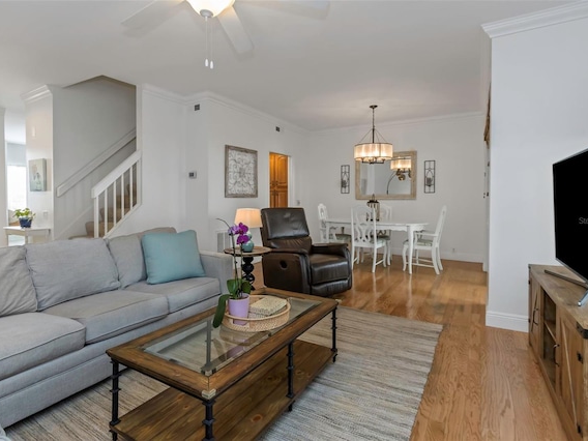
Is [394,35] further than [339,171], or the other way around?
[339,171]

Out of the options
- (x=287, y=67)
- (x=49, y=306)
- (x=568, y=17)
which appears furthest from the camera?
(x=287, y=67)

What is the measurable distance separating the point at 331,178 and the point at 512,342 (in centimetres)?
498

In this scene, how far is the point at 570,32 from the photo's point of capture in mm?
2657

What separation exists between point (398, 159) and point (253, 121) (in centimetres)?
283

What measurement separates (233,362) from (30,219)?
469cm

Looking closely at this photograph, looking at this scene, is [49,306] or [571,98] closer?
[49,306]

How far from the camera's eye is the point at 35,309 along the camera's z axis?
1984 mm

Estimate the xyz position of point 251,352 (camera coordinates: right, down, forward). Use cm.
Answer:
(-19, 58, 147)

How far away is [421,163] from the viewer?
6.32 meters

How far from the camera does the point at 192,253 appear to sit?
286 cm

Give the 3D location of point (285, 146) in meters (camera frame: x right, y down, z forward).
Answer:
(-0.18, -1.45, 6.59)

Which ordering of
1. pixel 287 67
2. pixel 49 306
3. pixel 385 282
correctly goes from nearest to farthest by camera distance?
pixel 49 306 → pixel 287 67 → pixel 385 282

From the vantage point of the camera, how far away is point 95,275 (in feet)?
7.70

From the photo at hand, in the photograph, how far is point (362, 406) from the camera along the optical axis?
182 centimetres

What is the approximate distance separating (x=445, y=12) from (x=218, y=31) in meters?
1.92

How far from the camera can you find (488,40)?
3.09 meters

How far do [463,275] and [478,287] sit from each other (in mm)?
629

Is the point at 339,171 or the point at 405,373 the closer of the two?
the point at 405,373

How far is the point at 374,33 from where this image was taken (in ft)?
9.98

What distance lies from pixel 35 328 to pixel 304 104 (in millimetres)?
4586

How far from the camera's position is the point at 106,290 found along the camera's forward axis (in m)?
2.38

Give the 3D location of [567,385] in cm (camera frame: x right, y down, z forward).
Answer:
(127, 76, 160)
